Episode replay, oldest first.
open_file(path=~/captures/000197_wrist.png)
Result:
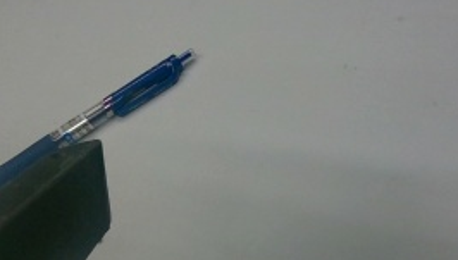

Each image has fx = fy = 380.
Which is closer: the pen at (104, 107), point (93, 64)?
the pen at (104, 107)

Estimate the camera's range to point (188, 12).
27.1 centimetres

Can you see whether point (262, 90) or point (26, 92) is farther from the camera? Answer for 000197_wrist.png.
point (26, 92)

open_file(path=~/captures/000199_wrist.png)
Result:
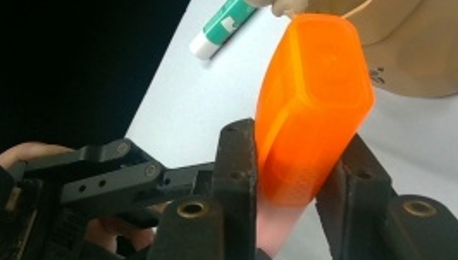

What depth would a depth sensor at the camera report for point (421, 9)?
13.1 centimetres

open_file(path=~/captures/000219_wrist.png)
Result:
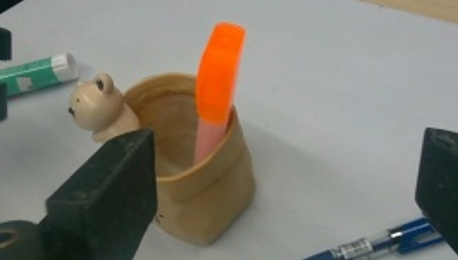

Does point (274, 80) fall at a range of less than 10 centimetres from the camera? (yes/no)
no

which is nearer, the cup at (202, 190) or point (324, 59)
the cup at (202, 190)

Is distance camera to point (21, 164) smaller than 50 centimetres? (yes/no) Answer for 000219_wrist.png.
yes

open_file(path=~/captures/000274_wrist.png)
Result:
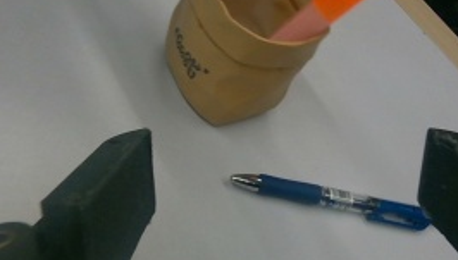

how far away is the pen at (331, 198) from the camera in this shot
21.6 centimetres

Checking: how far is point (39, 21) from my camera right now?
23.1 centimetres

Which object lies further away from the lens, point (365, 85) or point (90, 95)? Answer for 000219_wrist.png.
point (365, 85)

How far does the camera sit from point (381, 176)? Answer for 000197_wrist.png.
16.7 centimetres

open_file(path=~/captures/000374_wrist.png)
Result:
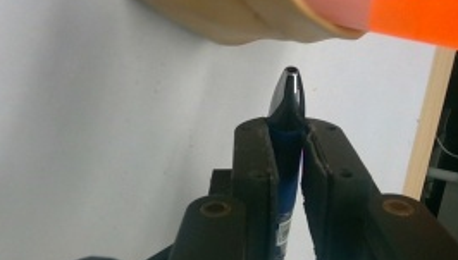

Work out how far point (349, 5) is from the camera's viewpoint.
9.8 centimetres

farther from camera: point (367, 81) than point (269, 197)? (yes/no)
yes

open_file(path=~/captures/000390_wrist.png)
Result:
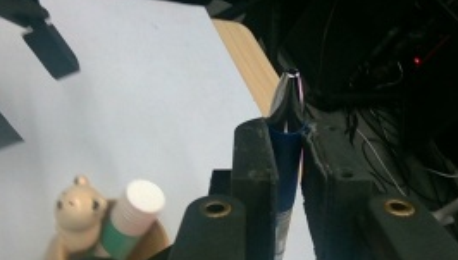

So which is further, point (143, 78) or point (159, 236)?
point (143, 78)

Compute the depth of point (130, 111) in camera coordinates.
40.6 centimetres

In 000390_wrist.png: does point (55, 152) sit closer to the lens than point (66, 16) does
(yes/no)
yes

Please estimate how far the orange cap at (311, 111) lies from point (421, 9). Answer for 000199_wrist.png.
9.2 centimetres

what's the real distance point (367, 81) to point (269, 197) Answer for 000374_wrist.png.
20.7 centimetres

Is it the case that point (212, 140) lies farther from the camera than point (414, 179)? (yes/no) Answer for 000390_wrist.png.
no

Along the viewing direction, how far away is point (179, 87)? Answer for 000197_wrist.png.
22.9 centimetres

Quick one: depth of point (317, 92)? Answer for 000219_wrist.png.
29.2 centimetres

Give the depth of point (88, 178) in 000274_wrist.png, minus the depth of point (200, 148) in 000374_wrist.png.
-10.3 centimetres

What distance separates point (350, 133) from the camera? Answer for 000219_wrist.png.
26.1 centimetres

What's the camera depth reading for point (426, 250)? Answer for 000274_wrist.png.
23.0 centimetres

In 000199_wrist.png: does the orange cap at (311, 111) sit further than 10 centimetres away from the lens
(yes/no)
no

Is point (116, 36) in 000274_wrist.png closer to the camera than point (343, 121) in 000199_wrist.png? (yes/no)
no

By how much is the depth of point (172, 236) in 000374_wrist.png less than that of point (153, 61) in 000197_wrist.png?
7.7 centimetres

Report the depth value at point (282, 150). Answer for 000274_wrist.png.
23.6 centimetres

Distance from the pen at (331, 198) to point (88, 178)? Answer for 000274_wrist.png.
17.2 centimetres

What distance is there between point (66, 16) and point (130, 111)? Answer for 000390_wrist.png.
15.3 centimetres

